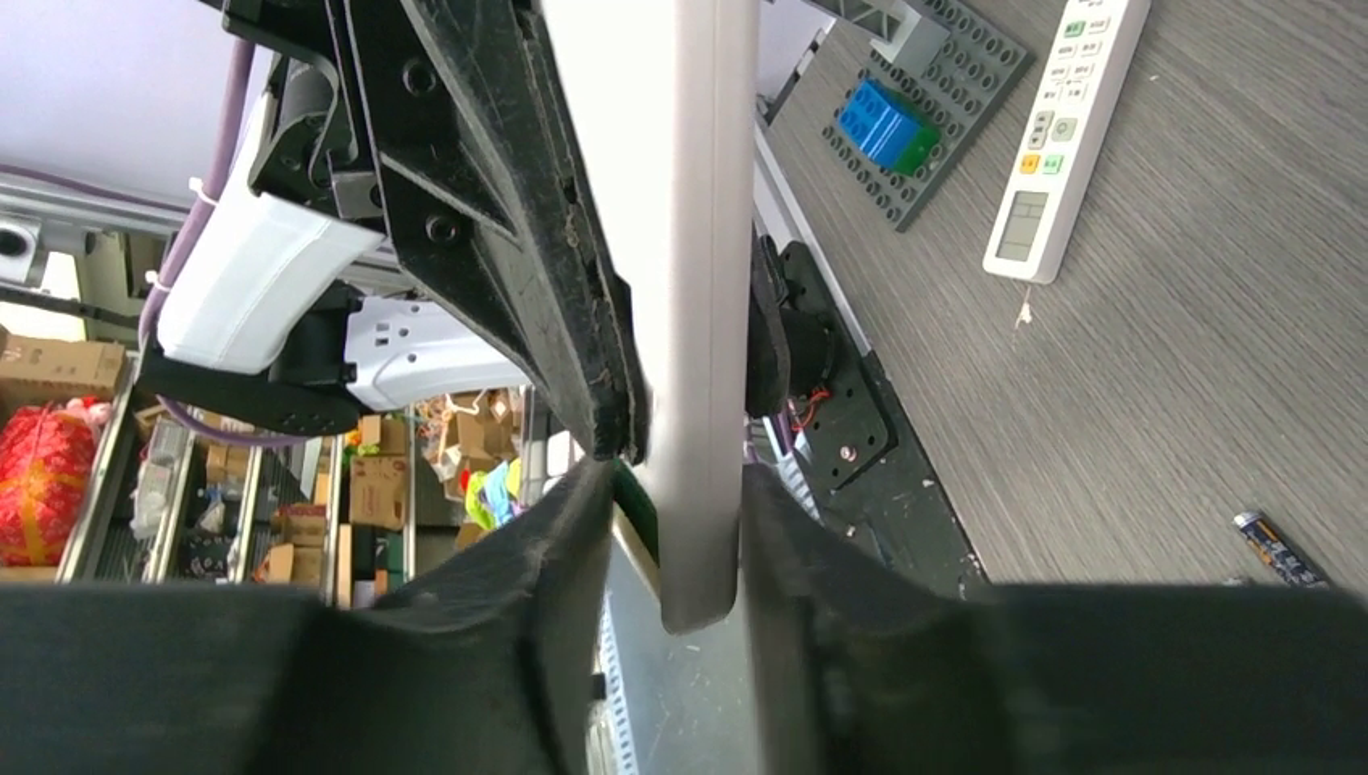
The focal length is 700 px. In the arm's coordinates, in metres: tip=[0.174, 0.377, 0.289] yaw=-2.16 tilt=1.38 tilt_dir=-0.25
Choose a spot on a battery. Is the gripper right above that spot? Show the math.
Battery: at (1275, 552)
Spot straight below the gripper: (1242, 535)
Error right in the image ≈ 0.009 m
Error up in the image ≈ -0.007 m
Image right, in the arm's axes = (cos(yaw), sin(yaw)) = (cos(-2.16), sin(-2.16)) = (-0.556, -0.831)
Image up, in the arm's axes = (-sin(yaw), cos(yaw)) = (0.831, -0.556)
Move = error right × image right + error up × image up = 0.009 × (-0.556, -0.831) + (-0.007) × (0.831, -0.556) = (-0.011, -0.004) m
New position = tip + move = (0.174, 0.377) + (-0.011, -0.004) = (0.163, 0.373) m
Length of the move = √((-0.011)² + (-0.004)²) = 0.012 m
Lined up (within 0.02 m)? 0.012 < 0.02, so yes
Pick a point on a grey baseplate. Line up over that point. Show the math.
Grey baseplate: at (957, 92)
Spot straight below the gripper: (1242, 535)
Error right in the image ≈ -0.092 m
Error up in the image ≈ 0.280 m
Image right, in the arm's axes = (cos(yaw), sin(yaw)) = (cos(-2.16), sin(-2.16)) = (-0.556, -0.831)
Image up, in the arm's axes = (-sin(yaw), cos(yaw)) = (0.831, -0.556)
Move = error right × image right + error up × image up = -0.092 × (-0.556, -0.831) + 0.280 × (0.831, -0.556) = (0.284, -0.079) m
New position = tip + move = (0.174, 0.377) + (0.284, -0.079) = (0.458, 0.298) m
Length of the move = √(0.284² + (-0.079)²) = 0.295 m
Lined up to begin with (within 0.02 m)? 0.295 ≥ 0.02, so no
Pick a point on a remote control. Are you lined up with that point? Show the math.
Remote control: at (1062, 170)
Spot straight below the gripper: (1242, 535)
Error right in the image ≈ -0.034 m
Error up in the image ≈ 0.186 m
Image right, in the arm's axes = (cos(yaw), sin(yaw)) = (cos(-2.16), sin(-2.16)) = (-0.556, -0.831)
Image up, in the arm's axes = (-sin(yaw), cos(yaw)) = (0.831, -0.556)
Move = error right × image right + error up × image up = -0.034 × (-0.556, -0.831) + 0.186 × (0.831, -0.556) = (0.173, -0.075) m
New position = tip + move = (0.174, 0.377) + (0.173, -0.075) = (0.347, 0.302) m
Length of the move = √(0.173² + (-0.075)²) = 0.189 m
Lined up (within 0.02 m)? 0.189 ≥ 0.02, so no
